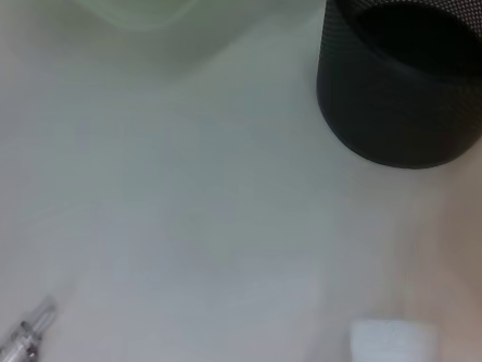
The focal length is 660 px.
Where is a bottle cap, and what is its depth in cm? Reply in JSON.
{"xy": [390, 345], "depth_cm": 26.4}
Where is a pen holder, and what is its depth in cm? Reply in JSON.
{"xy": [447, 15], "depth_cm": 29.8}
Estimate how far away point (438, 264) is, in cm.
27.5
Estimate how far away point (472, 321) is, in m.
0.267
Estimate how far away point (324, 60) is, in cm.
26.2
